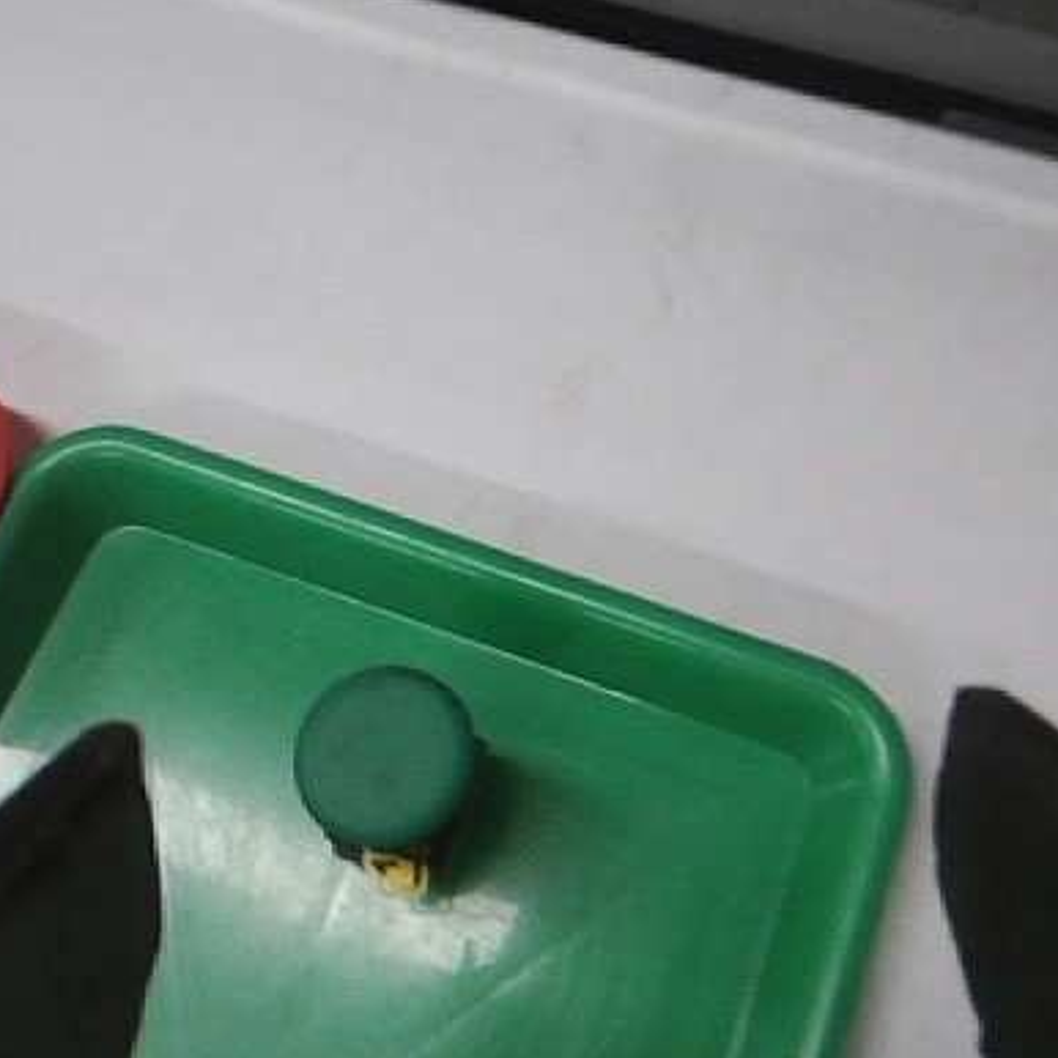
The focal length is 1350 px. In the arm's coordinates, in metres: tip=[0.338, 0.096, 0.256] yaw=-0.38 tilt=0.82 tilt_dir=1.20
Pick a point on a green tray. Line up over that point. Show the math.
Green tray: at (640, 952)
Where the gripper would land: (574, 1010)
Offset right in the image ≈ 0.016 m
Offset up in the image ≈ 0.013 m
Image right, in the arm's axes = (cos(yaw), sin(yaw)) = (cos(-0.38), sin(-0.38)) = (0.929, -0.371)
Image up, in the arm's axes = (-sin(yaw), cos(yaw)) = (0.371, 0.929)
Move = offset right * image right + offset up * image up = 0.016 * (0.929, -0.371) + 0.013 * (0.371, 0.929) = (0.020, 0.006) m
Goal = tip + move = (0.338, 0.096) + (0.020, 0.006) = (0.358, 0.102) m
Distance to move = sqrt(0.020^2 + 0.006^2) = 0.021 m
Lined up to begin with (within 0.02 m)? 0.021 >= 0.02, so no
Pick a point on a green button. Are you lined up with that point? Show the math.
Green button: at (385, 744)
Where the gripper would land: (574, 1010)
Offset right in the image ≈ -0.038 m
Offset up in the image ≈ 0.046 m
Image right, in the arm's axes = (cos(yaw), sin(yaw)) = (cos(-0.38), sin(-0.38)) = (0.929, -0.371)
Image up, in the arm's axes = (-sin(yaw), cos(yaw)) = (0.371, 0.929)
Move = offset right * image right + offset up * image up = -0.038 * (0.929, -0.371) + 0.046 * (0.371, 0.929) = (-0.018, 0.057) m
Goal = tip + move = (0.338, 0.096) + (-0.018, 0.057) = (0.320, 0.153) m
Distance to move = sqrt((-0.018)^2 + 0.057^2) = 0.060 m
Lined up (within 0.02 m)? 0.060 >= 0.02, so no
